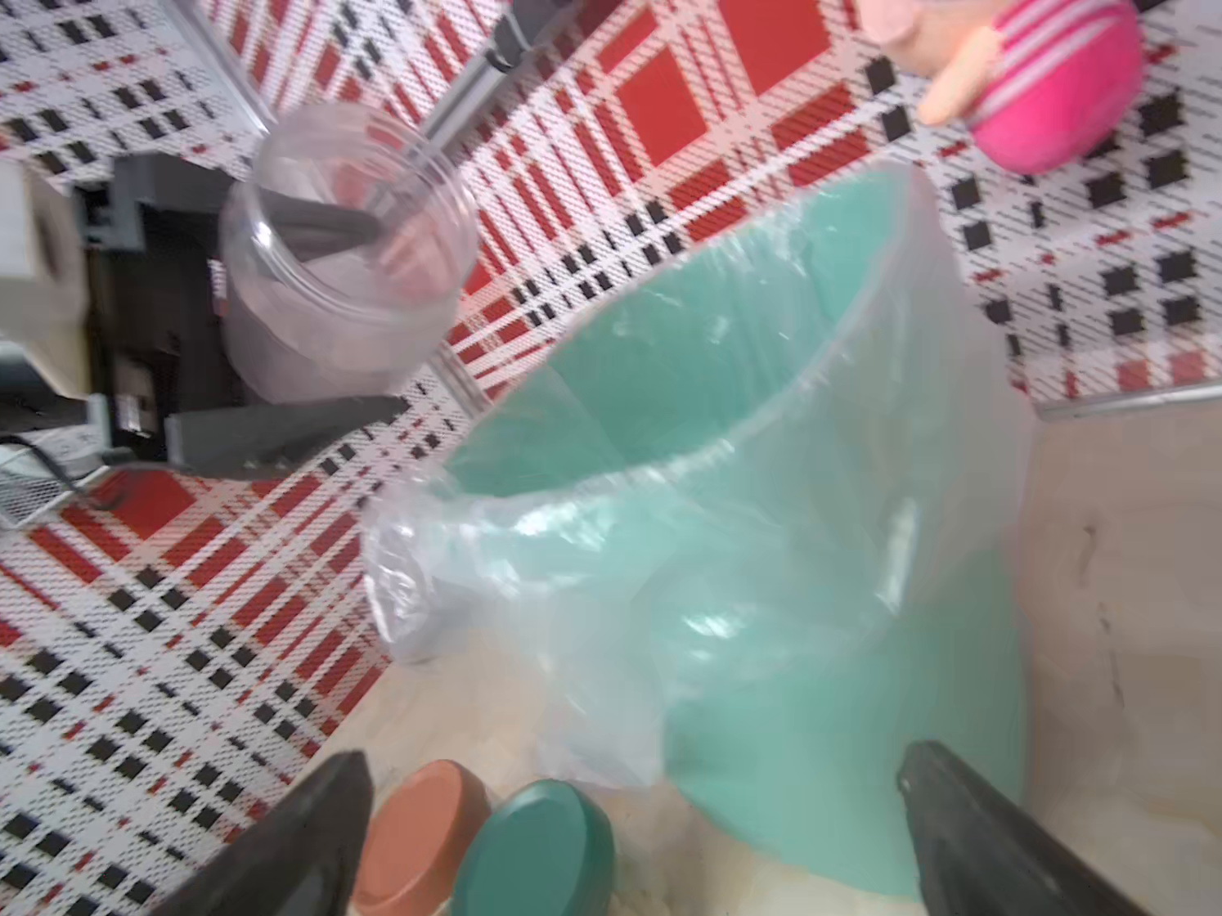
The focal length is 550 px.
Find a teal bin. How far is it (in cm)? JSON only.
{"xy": [725, 513], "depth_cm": 13.4}
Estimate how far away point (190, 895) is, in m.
0.064
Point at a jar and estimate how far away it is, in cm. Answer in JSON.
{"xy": [431, 815], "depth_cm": 31.8}
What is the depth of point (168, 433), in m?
0.213
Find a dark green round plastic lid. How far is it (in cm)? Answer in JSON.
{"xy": [535, 881], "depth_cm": 25.0}
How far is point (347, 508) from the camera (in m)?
0.801
